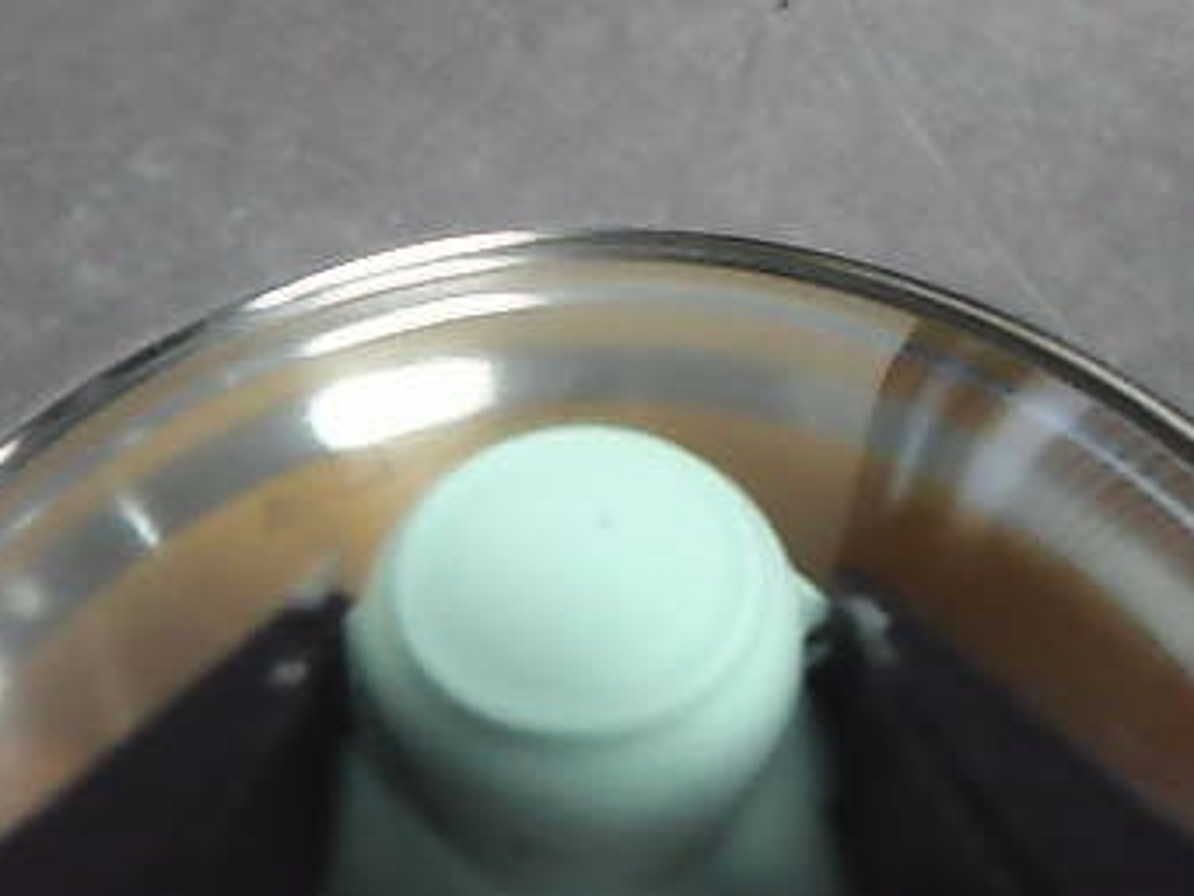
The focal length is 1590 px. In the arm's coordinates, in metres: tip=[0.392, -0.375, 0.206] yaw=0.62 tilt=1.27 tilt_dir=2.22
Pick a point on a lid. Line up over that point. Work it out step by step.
Lid: pixel (1122, 568)
Going straight down, the gripper lands at: (602, 633)
Error right in the image ≈ 0.053 m
Error up in the image ≈ 0.035 m
Image right, in the arm's axes = (cos(yaw), sin(yaw)) = (cos(0.62), sin(0.62)) = (0.814, 0.581)
Image up, in the arm's axes = (-sin(yaw), cos(yaw)) = (-0.581, 0.814)
Move = error right × image right + error up × image up = 0.053 × (0.814, 0.581) + 0.035 × (-0.581, 0.814) = (0.023, 0.059) m
Target = tip + move = (0.392, -0.375) + (0.023, 0.059) = (0.415, -0.316) m
Length of the move = √(0.023² + 0.059²) = 0.063 m
Lined up already (within 0.02 m)? 0.063 ≥ 0.02, so no
